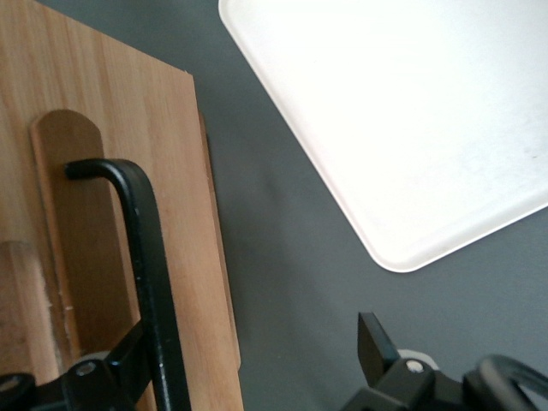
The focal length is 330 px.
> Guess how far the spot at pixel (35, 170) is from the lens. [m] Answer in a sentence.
From the viewpoint of this photo, the spot at pixel (35, 170) is 0.132 metres away.
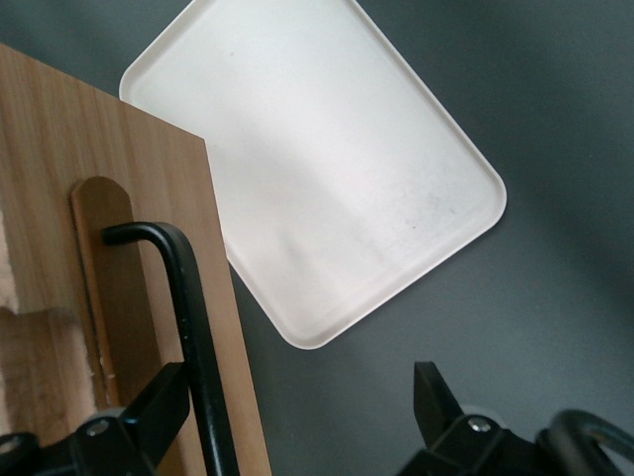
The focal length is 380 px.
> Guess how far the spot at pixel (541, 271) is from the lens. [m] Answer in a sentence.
From the viewpoint of this photo, the spot at pixel (541, 271) is 0.357 metres away.
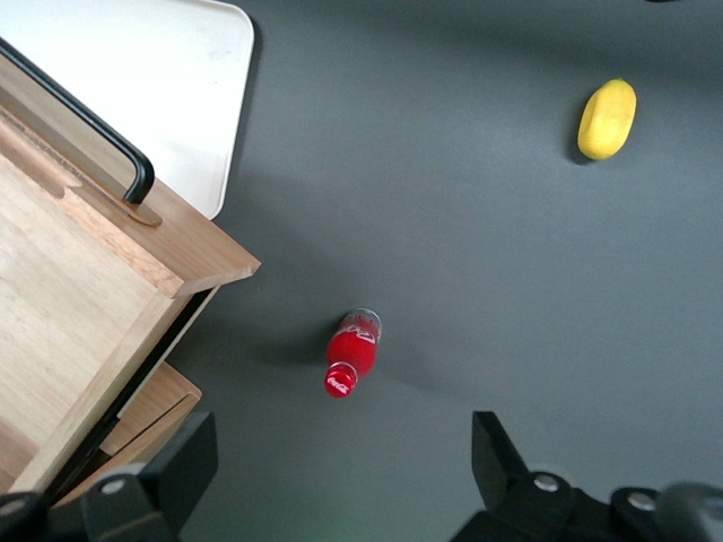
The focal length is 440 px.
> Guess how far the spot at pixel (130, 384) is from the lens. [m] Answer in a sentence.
From the viewpoint of this photo, the spot at pixel (130, 384) is 0.340 metres away.
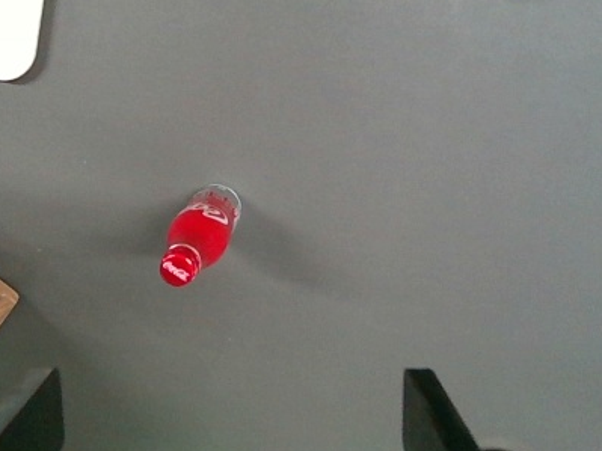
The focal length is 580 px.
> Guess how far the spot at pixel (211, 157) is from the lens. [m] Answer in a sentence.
From the viewpoint of this photo, the spot at pixel (211, 157) is 0.600 metres away.
